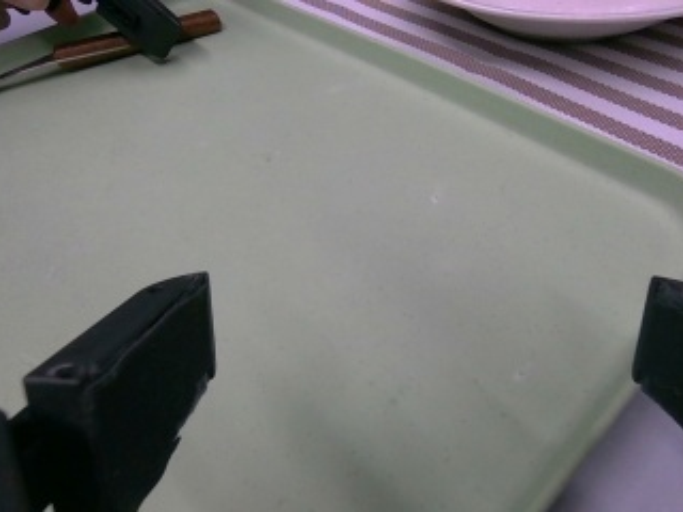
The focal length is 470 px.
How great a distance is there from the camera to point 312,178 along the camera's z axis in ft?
0.654

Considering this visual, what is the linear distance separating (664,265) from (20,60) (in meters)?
0.368

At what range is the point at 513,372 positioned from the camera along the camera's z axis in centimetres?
13.1

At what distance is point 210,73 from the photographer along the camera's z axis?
10.66 inches

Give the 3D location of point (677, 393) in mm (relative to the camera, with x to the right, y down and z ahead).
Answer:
(57, 23, 73)

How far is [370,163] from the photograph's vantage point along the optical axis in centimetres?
19.9

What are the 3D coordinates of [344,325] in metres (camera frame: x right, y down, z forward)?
(0.001, 0.022, 0.151)

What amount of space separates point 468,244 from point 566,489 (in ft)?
0.269

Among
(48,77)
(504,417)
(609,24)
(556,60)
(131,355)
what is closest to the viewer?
(131,355)

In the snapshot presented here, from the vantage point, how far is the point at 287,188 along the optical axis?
19.8 centimetres

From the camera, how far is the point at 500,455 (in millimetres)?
118

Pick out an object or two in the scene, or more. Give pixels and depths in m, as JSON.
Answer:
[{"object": "handle", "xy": [126, 43], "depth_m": 0.291}]

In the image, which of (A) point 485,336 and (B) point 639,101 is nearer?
(A) point 485,336

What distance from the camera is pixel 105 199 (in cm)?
21.1

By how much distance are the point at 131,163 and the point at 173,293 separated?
0.563ft

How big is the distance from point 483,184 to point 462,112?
0.050m

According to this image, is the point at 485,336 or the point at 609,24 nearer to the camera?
the point at 485,336

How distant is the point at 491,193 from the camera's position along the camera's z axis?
0.177 metres
